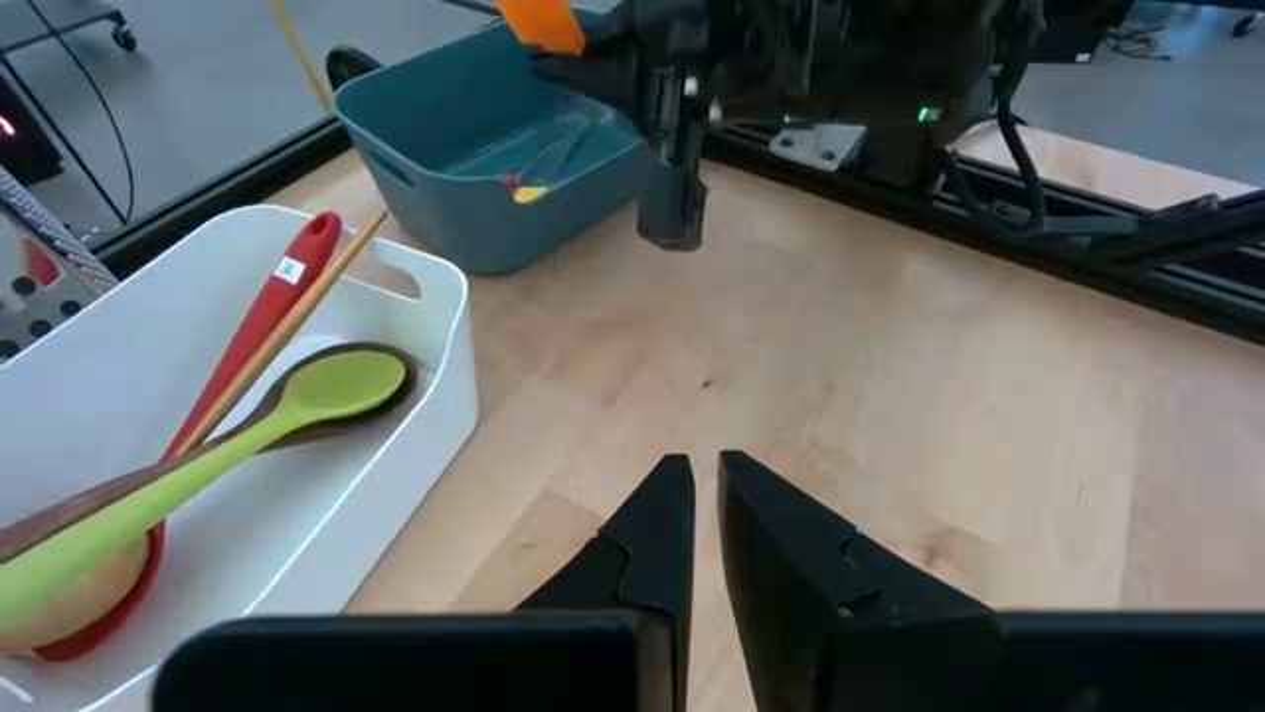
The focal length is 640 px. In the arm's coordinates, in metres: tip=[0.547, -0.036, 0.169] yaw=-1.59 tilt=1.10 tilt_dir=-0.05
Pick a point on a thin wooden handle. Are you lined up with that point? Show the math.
Thin wooden handle: at (287, 327)
Going straight down, the gripper lands: below the image
Gap right in the image ≈ -0.151 m
Gap up in the image ≈ 0.130 m
Image right, in the arm's axes = (cos(yaw), sin(yaw)) = (cos(-1.59), sin(-1.59)) = (-0.019, -1.000)
Image up, in the arm's axes = (-sin(yaw), cos(yaw)) = (1.000, -0.019)
Move = gap right × image right + gap up × image up = -0.151 × (-0.019, -1.000) + 0.130 × (1.000, -0.019) = (0.133, 0.149) m
Goal = tip + move = (0.547, -0.036) + (0.133, 0.149) = (0.680, 0.113) m
Length of the move = √(0.133² + 0.149²) = 0.200 m
Lined up (within 0.02 m)? 0.200 ≥ 0.02, so no
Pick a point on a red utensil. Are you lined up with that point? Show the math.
Red utensil: at (305, 258)
Going straight down, the gripper lands: below the image
Gap right in the image ≈ -0.149 m
Gap up in the image ≈ 0.158 m
Image right, in the arm's axes = (cos(yaw), sin(yaw)) = (cos(-1.59), sin(-1.59)) = (-0.019, -1.000)
Image up, in the arm's axes = (-sin(yaw), cos(yaw)) = (1.000, -0.019)
Move = gap right × image right + gap up × image up = -0.149 × (-0.019, -1.000) + 0.158 × (1.000, -0.019) = (0.161, 0.146) m
Goal = tip + move = (0.547, -0.036) + (0.161, 0.146) = (0.708, 0.110) m
Length of the move = √(0.161² + 0.146²) = 0.217 m
Lined up (within 0.02 m)? 0.217 ≥ 0.02, so no
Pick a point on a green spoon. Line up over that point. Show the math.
Green spoon: at (344, 384)
Going straight down, the gripper lands: below the image
Gap right in the image ≈ -0.139 m
Gap up in the image ≈ 0.134 m
Image right, in the arm's axes = (cos(yaw), sin(yaw)) = (cos(-1.59), sin(-1.59)) = (-0.019, -1.000)
Image up, in the arm's axes = (-sin(yaw), cos(yaw)) = (1.000, -0.019)
Move = gap right × image right + gap up × image up = -0.139 × (-0.019, -1.000) + 0.134 × (1.000, -0.019) = (0.137, 0.136) m
Goal = tip + move = (0.547, -0.036) + (0.137, 0.136) = (0.684, 0.100) m
Length of the move = √(0.137² + 0.136²) = 0.193 m
Lined up to begin with (within 0.02 m)? 0.193 ≥ 0.02, so no
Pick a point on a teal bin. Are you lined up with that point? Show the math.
Teal bin: at (471, 135)
Going straight down, the gripper lands: below the image
Gap right in the image ≈ -0.124 m
Gap up in the image ≈ 0.380 m
Image right, in the arm's axes = (cos(yaw), sin(yaw)) = (cos(-1.59), sin(-1.59)) = (-0.019, -1.000)
Image up, in the arm's axes = (-sin(yaw), cos(yaw)) = (1.000, -0.019)
Move = gap right × image right + gap up × image up = -0.124 × (-0.019, -1.000) + 0.380 × (1.000, -0.019) = (0.382, 0.117) m
Goal = tip + move = (0.547, -0.036) + (0.382, 0.117) = (0.929, 0.081) m
Length of the move = √(0.382² + 0.117²) = 0.400 m
Lined up (within 0.02 m)? 0.400 ≥ 0.02, so no
